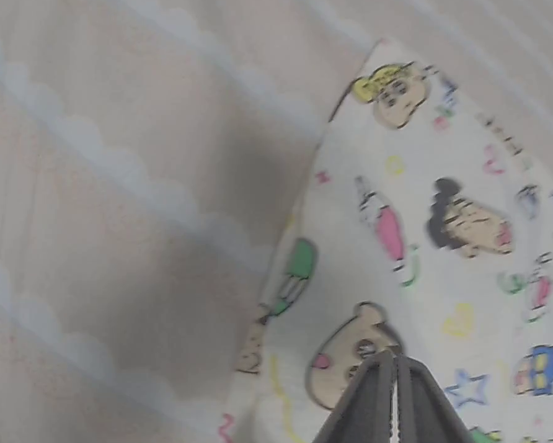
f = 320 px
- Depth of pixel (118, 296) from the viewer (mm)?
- 145 millimetres.
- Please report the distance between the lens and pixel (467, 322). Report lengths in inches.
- 6.3 inches.
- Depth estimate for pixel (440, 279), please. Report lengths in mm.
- 166 millimetres.
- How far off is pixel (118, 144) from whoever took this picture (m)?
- 0.155 metres.
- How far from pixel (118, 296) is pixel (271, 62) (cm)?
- 14.1 centimetres.
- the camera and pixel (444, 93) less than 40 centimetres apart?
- Yes.
